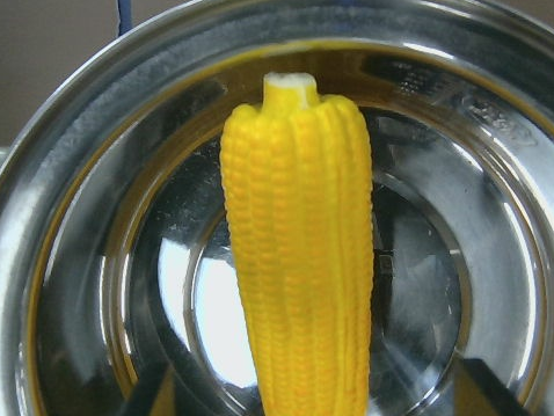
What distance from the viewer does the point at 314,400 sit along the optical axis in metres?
0.207

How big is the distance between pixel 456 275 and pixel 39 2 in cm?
26.4

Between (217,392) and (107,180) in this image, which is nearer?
(107,180)

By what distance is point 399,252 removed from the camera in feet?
0.849

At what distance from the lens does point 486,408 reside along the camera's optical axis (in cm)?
13.9

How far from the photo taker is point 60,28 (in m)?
0.295

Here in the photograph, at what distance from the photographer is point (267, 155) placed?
0.585ft

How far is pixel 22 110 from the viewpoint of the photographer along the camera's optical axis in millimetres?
300

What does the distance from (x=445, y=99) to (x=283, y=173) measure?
0.222 feet

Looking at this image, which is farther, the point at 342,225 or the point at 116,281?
the point at 116,281

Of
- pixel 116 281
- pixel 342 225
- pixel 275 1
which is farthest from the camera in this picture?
pixel 116 281

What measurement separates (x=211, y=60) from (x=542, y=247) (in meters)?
0.148

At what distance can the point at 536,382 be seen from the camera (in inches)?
8.83

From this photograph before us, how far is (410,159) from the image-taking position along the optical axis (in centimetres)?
24.2

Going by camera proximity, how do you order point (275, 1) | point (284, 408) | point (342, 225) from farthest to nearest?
1. point (284, 408)
2. point (342, 225)
3. point (275, 1)

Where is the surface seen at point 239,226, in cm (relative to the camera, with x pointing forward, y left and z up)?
(19.4, 1.4, -0.7)

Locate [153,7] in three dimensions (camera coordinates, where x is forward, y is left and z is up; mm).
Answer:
(290, 68, 110)

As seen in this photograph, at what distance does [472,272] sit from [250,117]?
0.135m

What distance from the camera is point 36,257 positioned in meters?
0.176

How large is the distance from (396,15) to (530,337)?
149 mm

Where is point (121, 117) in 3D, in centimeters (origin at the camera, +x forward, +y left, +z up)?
(17.1, 5.0, 2.9)

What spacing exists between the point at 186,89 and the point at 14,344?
10.1cm
